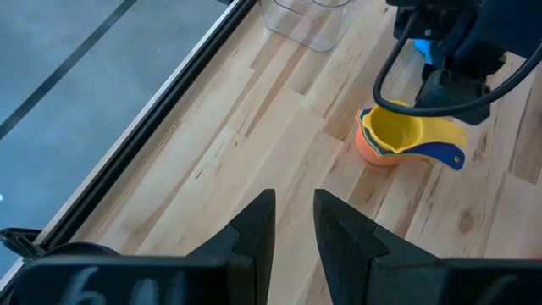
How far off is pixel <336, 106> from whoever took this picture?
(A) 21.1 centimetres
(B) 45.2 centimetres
B
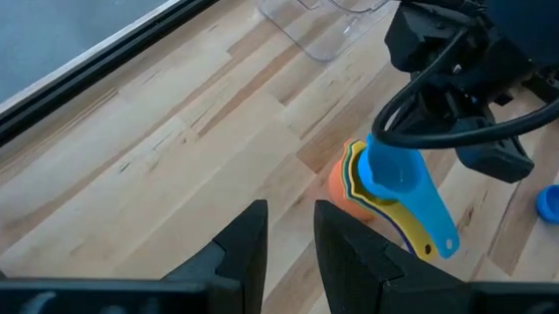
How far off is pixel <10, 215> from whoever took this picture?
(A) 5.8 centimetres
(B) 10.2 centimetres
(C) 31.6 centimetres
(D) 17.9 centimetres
C
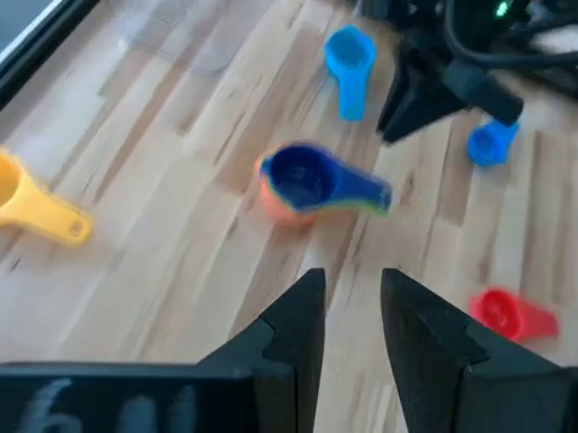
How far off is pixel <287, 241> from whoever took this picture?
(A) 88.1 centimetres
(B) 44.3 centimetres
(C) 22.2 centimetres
B
